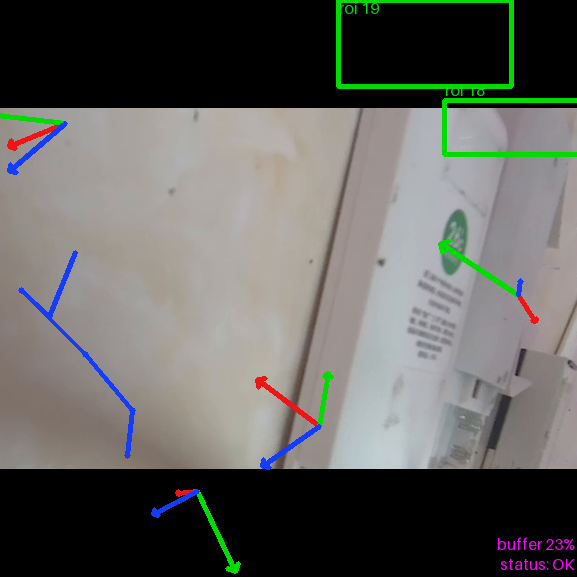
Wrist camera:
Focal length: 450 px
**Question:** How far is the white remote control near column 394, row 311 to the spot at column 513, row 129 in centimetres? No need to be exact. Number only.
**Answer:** 8

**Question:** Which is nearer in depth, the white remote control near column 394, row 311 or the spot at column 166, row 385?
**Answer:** spot at column 166, row 385

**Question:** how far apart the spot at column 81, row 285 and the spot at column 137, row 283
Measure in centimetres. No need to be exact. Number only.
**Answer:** 1

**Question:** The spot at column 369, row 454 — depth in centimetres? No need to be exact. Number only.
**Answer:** 11

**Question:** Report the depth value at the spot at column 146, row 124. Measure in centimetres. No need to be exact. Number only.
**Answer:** 7

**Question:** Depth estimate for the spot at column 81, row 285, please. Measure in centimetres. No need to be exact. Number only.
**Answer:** 7

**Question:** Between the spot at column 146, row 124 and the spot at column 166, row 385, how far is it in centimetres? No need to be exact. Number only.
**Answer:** 4

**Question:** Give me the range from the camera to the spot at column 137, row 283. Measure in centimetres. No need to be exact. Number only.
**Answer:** 7

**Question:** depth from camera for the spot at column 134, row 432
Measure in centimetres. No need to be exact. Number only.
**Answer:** 8

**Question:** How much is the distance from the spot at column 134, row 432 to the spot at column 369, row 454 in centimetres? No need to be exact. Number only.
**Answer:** 6

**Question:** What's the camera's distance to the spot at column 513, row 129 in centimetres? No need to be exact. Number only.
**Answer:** 15

